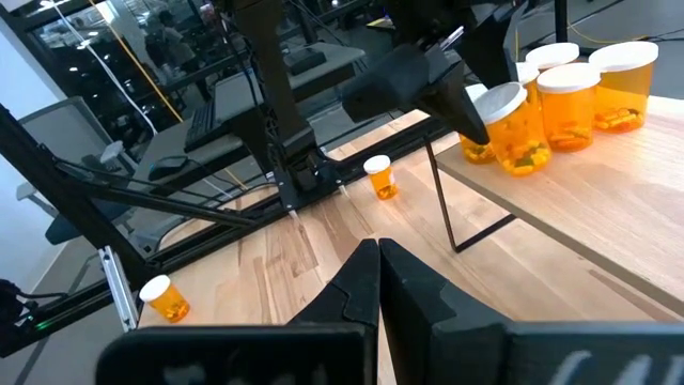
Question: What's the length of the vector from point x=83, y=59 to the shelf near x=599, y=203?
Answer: 404.4 cm

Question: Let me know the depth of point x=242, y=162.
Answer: 102.7 cm

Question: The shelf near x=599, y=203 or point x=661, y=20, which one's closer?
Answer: the shelf near x=599, y=203

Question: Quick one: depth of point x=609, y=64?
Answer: 28.1 cm

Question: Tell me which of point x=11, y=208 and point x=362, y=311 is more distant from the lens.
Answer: point x=11, y=208

